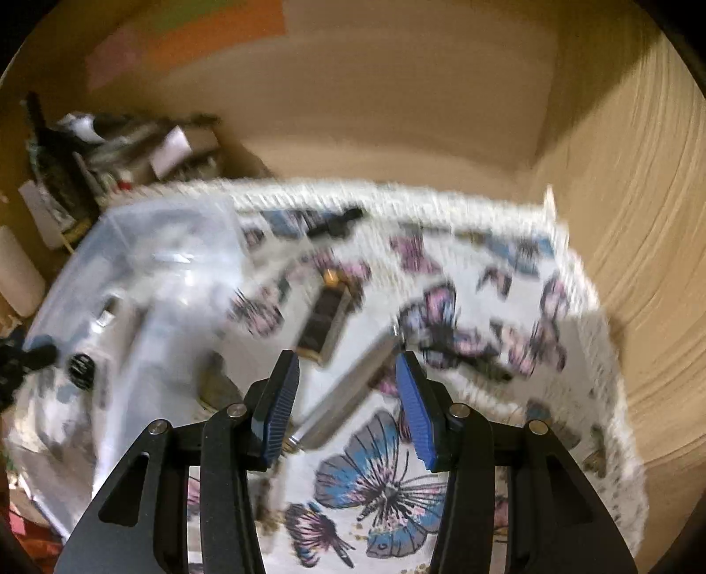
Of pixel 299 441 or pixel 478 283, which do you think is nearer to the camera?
pixel 299 441

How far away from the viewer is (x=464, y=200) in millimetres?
261

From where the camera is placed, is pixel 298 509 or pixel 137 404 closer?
pixel 298 509

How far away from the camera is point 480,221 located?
257 mm

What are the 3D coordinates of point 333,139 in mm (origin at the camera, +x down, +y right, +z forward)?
(-193, -15, 304)

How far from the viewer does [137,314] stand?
19.3cm

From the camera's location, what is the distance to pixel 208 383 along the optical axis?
16.8cm

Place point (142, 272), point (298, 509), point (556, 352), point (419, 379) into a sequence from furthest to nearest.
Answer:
point (142, 272) > point (556, 352) > point (298, 509) > point (419, 379)

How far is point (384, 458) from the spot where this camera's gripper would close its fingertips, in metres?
0.066

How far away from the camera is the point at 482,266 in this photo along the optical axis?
0.753 feet

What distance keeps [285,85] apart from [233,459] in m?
0.353

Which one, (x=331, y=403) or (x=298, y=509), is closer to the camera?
(x=298, y=509)

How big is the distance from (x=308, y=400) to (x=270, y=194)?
8.70 inches

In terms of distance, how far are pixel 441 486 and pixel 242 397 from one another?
138 mm

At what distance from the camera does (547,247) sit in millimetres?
228

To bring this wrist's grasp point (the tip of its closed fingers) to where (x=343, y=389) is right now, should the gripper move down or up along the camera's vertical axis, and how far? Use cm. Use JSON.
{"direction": "down", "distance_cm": 2.4}

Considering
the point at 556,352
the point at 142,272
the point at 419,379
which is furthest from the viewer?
the point at 142,272

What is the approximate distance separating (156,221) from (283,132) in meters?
0.199

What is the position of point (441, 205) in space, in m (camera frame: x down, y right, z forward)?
(-0.092, 0.101, 0.264)

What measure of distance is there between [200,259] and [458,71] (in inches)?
13.49

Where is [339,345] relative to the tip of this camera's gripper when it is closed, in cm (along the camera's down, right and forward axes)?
(0.0, -0.6, 6.1)

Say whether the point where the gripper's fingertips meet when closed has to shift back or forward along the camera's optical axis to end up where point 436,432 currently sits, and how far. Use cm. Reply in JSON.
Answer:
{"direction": "back", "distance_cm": 6.0}

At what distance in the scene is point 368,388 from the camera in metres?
0.168

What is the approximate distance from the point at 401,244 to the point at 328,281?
0.270ft

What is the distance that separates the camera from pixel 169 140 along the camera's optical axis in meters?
0.245

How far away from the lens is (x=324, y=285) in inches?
8.40

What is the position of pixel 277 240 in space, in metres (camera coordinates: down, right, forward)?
(-0.051, -0.066, 0.257)
